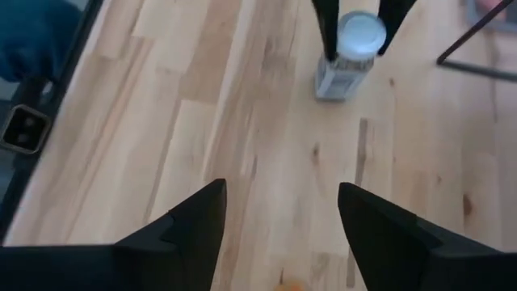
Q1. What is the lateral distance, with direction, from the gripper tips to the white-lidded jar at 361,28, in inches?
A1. 3 inches to the right

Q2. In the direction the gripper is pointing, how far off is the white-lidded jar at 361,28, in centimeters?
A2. 16 centimeters

